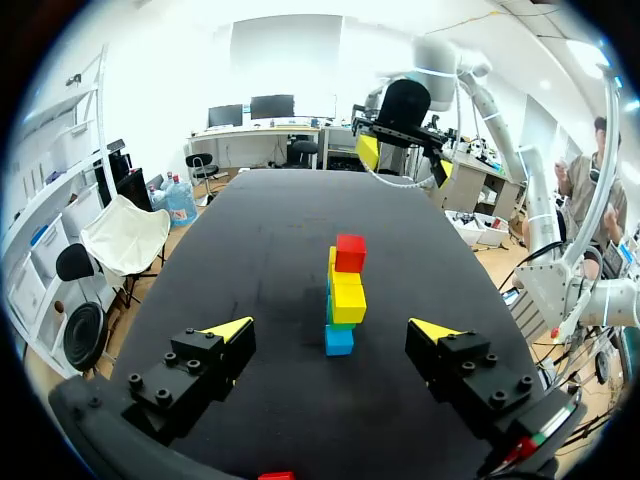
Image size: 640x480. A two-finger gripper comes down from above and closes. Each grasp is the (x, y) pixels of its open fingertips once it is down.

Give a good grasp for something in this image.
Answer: [[322, 274], [370, 276]]

